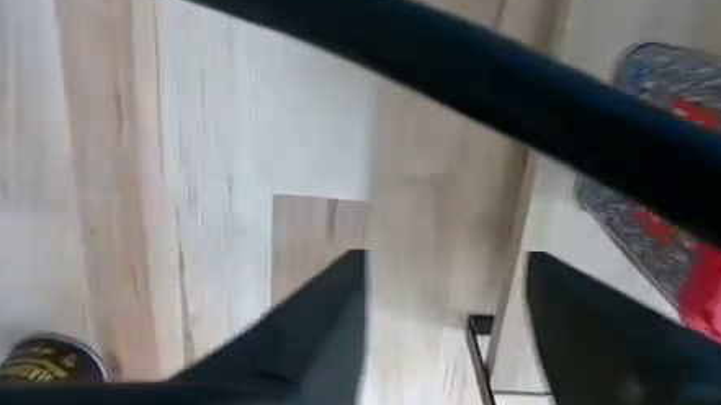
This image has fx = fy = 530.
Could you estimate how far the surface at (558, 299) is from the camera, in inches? 3.4 inches
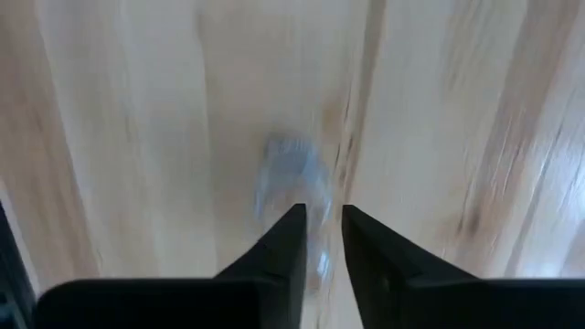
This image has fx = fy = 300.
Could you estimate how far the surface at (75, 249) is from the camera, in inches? 8.3 inches
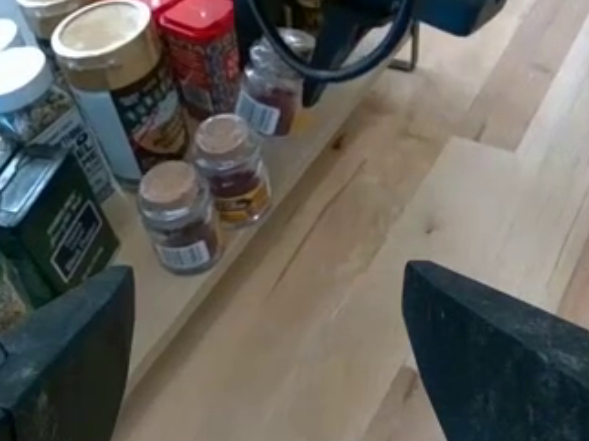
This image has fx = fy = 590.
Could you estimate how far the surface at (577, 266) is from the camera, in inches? 14.5 inches
